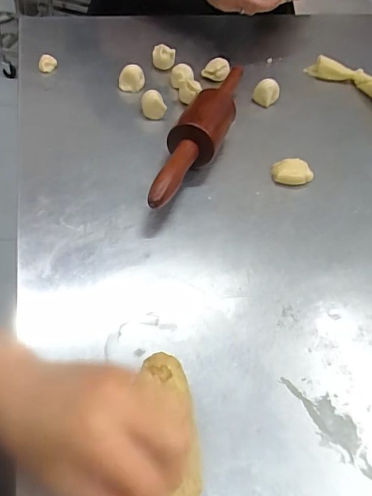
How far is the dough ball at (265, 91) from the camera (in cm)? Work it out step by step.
Edge pixels: (265, 78), (265, 108)
Physical size ≈ 4.4 cm
Apparent size = 108 - 78 = 30 px
Focal length ≈ 400 px
Depth = focal length · physical size / apparent size = 400 · 4.4 / 30 = 58.7 cm
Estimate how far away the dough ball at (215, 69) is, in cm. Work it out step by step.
Edge pixels: (201, 70), (230, 70)
Physical size ≈ 4.4 cm
Apparent size = 230 - 201 = 29 px
Depth = focal length · physical size / apparent size = 400 · 4.4 / 29 = 60.7 cm
